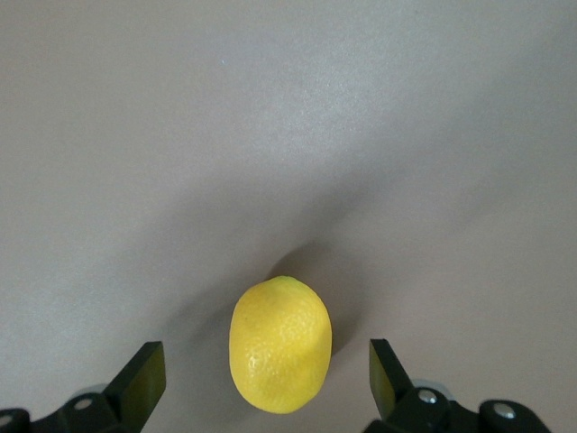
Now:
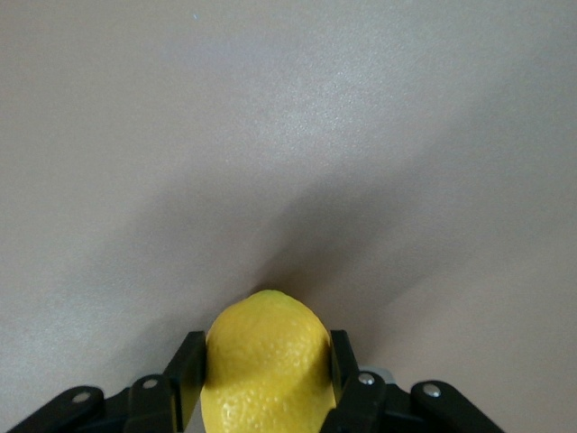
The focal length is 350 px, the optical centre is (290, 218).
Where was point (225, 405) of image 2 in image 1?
[251, 358]
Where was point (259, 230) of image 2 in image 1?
[272, 230]
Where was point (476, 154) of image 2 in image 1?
[441, 174]
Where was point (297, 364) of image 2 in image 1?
[304, 332]
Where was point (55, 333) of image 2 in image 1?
[109, 309]
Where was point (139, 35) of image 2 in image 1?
[183, 79]
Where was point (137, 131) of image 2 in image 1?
[179, 152]
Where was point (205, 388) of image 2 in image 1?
[233, 347]
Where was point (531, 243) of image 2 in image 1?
[482, 243]
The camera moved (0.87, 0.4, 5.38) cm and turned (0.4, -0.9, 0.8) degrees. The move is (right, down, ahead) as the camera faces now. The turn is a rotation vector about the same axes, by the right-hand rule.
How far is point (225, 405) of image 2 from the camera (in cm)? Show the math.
Match in image 1: (251, 358)
Lens distortion: small
With the camera's turn undone = (251, 358) rotated by (-0.4, 0.9, -0.8) degrees = (258, 361)
Shift in y = 361 - 405 = -44 px
Pixels from centre = 361 - 218 = 143 px
Depth = (focal length * move down - pixels from centre * move ahead) / shift = (350 * 0.4 - 143 * 5.38) / (-44) = (140 - 769.34) / (-44) = -629.34 / (-44) = 14.3 cm
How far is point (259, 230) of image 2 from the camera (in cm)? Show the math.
Match in image 1: (272, 230)
Lens distortion: small
With the camera's turn undone = (272, 230) rotated by (-0.4, 0.9, -0.8) degrees = (278, 233)
Shift in x = 278 - 259 = 19 px
Pixels from centre = 278 - 290 = -12 px
Depth = (focal length * move right - pixels from centre * move ahead) / shift = (350 * 0.87 - (-12) * 5.38) / 19 = (304.5 - (-64.56)) / 19 = 369.06 / 19 = 19.4 cm
